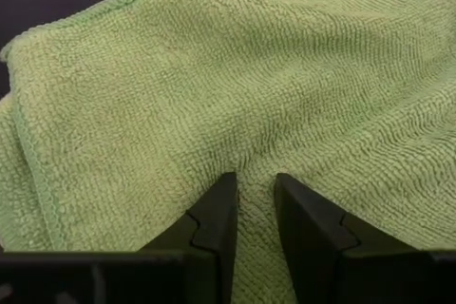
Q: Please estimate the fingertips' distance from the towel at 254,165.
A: It measures 0.009m.
